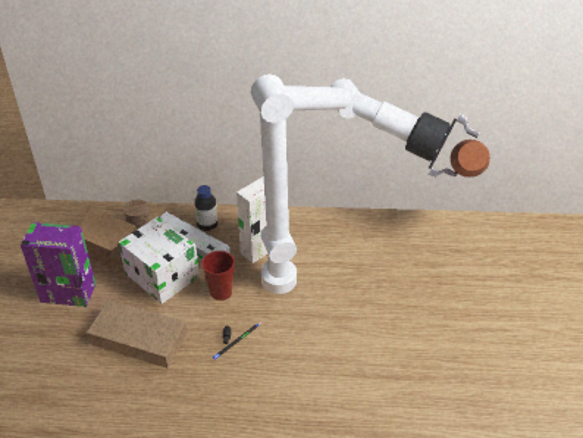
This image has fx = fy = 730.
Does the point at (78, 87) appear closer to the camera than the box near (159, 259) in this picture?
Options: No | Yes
No
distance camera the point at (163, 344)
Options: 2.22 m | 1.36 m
1.36 m
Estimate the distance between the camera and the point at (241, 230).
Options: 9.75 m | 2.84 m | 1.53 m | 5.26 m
1.53 m
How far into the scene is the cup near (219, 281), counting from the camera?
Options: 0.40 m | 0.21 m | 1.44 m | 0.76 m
1.44 m
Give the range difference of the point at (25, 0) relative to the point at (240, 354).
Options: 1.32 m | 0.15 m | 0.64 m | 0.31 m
0.31 m
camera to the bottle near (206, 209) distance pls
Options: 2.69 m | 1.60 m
1.60 m
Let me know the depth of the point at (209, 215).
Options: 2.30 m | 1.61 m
1.61 m
